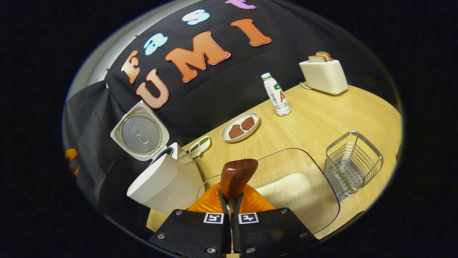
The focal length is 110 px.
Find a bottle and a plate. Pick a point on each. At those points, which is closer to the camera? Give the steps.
Bottle: at (279, 100), depth ~ 37.0 cm
Plate: at (237, 120), depth ~ 59.3 cm
Compare the depths: 37.0 < 59.3
Closer to the camera: bottle
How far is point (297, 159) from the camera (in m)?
0.223
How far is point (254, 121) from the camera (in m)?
0.491
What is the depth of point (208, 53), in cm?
53.7
